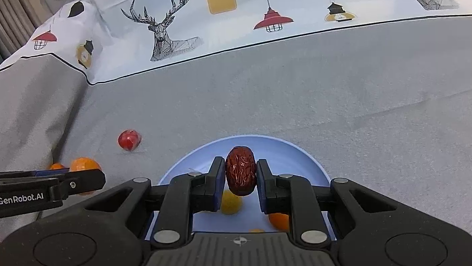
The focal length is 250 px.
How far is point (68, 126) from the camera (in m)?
0.438
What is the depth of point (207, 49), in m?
0.497
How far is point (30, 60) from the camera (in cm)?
38.9
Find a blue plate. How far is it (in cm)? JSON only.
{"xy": [290, 150], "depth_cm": 26.7}
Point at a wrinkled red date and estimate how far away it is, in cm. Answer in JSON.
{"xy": [241, 175], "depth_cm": 13.2}
